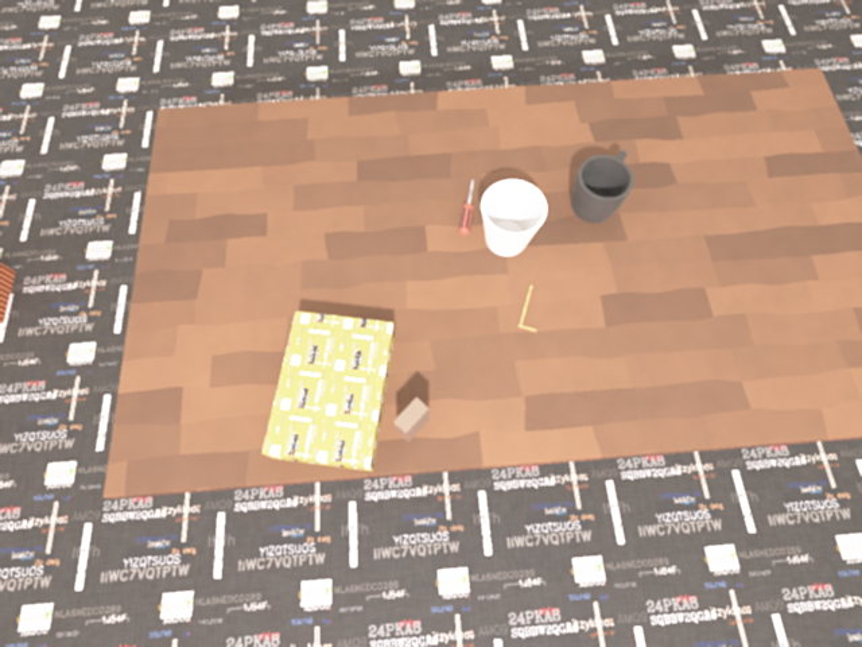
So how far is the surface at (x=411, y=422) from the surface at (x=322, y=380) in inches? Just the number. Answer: 5
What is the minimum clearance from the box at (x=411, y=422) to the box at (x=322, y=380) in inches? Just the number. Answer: 1
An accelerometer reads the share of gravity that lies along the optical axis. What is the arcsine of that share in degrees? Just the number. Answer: 69
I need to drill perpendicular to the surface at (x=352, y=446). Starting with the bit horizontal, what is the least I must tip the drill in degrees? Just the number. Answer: 90
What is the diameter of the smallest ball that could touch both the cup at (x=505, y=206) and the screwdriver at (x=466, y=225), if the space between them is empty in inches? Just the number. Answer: 1
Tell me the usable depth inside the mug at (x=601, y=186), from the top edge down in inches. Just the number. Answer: 3
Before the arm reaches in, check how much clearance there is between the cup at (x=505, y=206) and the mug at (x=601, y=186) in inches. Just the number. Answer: 3
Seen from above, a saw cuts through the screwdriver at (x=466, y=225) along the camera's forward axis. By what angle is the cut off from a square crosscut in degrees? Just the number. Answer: 80
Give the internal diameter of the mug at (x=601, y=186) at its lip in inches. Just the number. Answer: 3
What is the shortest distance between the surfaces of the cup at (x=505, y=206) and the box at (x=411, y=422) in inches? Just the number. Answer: 10
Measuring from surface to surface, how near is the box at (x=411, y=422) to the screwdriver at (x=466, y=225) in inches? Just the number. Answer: 11
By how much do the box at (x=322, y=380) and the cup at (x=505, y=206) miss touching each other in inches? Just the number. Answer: 7
